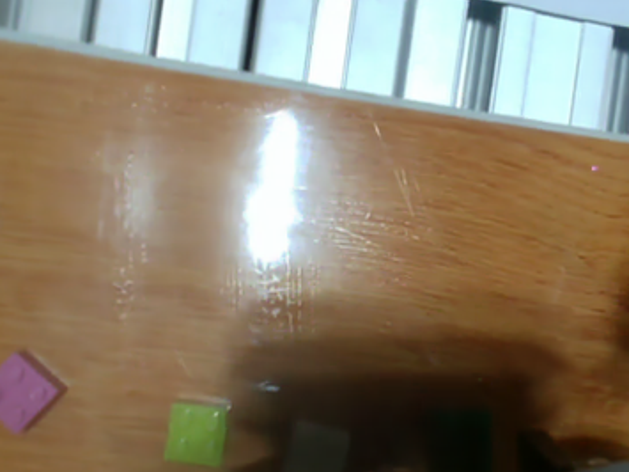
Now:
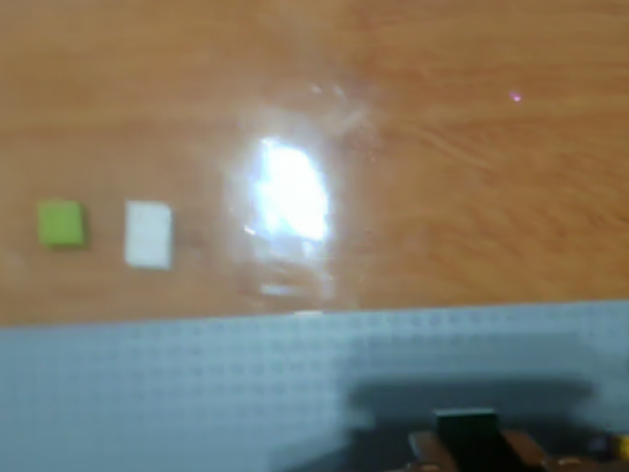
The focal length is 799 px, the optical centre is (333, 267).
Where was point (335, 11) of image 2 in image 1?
[598, 209]
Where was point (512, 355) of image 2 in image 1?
out of view
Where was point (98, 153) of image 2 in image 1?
[256, 340]
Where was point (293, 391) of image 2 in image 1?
out of view
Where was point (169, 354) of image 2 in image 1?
out of view
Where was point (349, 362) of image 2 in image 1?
out of view
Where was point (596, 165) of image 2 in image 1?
out of view
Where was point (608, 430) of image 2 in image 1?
out of view
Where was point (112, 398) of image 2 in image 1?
out of view
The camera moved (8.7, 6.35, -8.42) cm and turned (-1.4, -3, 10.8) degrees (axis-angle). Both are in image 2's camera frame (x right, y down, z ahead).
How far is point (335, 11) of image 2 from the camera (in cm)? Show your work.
Match in image 1: (598, 209)
Lens distortion: small
With the camera's turn undone = (598, 209) rotated by (1.4, 3, -10.8) degrees = (628, 134)
Parallax in x = 628 - 335 = 293 px
Pixels from centre = 628 - 333 = 295 px
Depth = (focal length * move right - pixels from centre * move ahead) / parallax = (799 * 8.7 - 295 * (-8.42)) / 293 = (6951.3 - (-2483.9)) / 293 = 9435.2 / 293 = 32.2 cm
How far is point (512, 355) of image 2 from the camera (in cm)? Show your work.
Match in image 1: out of view, so can't triangulate
Depth by eye ~ 31.8 cm
